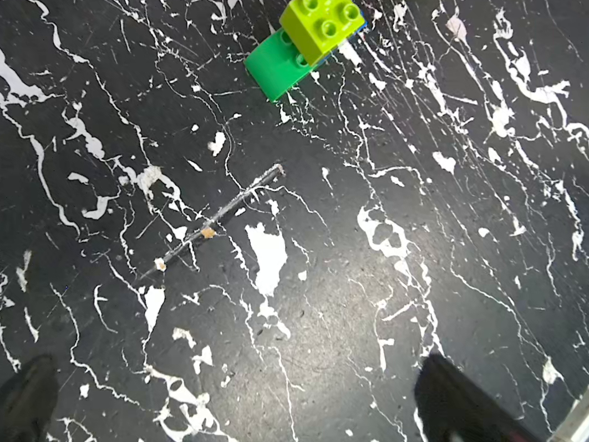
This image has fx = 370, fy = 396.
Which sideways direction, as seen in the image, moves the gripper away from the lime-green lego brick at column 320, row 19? left
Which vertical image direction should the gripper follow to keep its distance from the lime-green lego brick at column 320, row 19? down
